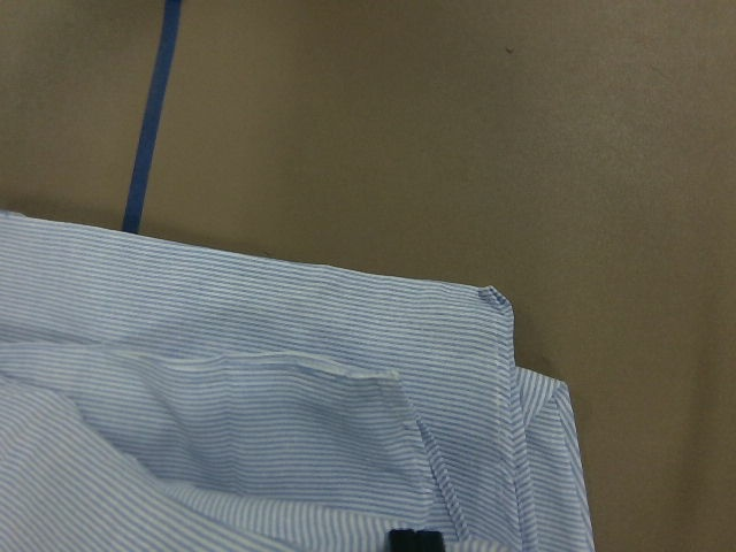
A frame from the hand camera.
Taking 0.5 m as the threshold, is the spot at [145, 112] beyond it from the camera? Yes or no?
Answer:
no
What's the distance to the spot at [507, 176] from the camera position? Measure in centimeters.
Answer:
about 25.3 cm
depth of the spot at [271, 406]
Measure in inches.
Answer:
about 9.2 in
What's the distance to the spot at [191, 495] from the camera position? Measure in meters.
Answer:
about 0.173 m
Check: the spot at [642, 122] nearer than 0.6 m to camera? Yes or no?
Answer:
yes
